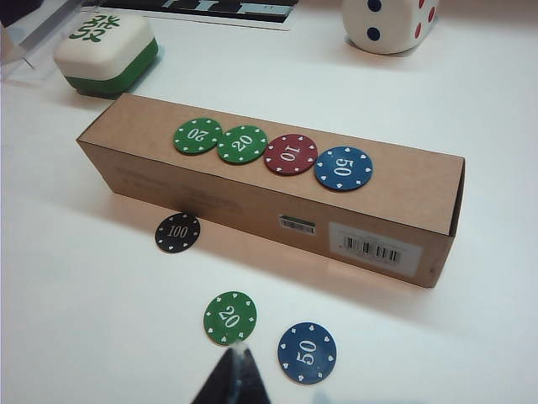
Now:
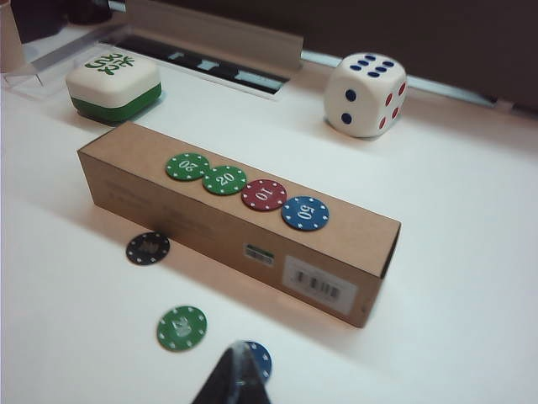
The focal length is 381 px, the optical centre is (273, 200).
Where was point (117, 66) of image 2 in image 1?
[102, 30]
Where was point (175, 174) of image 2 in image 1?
[185, 148]
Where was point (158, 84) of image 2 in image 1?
[152, 40]
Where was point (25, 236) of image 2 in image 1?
[50, 241]
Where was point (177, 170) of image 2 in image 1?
[187, 142]
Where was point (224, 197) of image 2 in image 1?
[244, 166]
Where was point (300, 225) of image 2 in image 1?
[340, 185]
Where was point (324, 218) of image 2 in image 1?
[367, 170]
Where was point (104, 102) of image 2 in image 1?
[98, 74]
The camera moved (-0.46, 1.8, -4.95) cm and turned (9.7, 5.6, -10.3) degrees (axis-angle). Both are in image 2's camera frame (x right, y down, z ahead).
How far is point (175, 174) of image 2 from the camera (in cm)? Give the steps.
Same point in image 1: (185, 148)
Lens distortion: small
Corrected for the turn = (185, 148) rotated by (-9.7, -5.6, 10.3) degrees = (151, 194)
Shift in x = 151 - 175 = -24 px
Pixels from centre = 151 - 273 = -122 px
Depth = (focal length * move right - pixels from centre * move ahead) / shift = (381 * (-0.46) - (-122) * (-4.95)) / (-24) = (-175.26 - 603.9) / (-24) = -779.16 / (-24) = 32.5 cm
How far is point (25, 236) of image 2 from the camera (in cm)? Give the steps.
Same point in image 1: (50, 241)
Lens distortion: small
Corrected for the turn = (50, 241) rotated by (-9.7, -5.6, 10.3) degrees = (-20, 264)
Shift in x = -20 - 25 = -45 px
Pixels from centre = -20 - 273 = -293 px
Depth = (focal length * move right - pixels from centre * move ahead) / shift = (381 * (-0.46) - (-293) * (-4.95)) / (-45) = (-175.26 - 1450.35) / (-45) = -1625.61 / (-45) = 36.1 cm
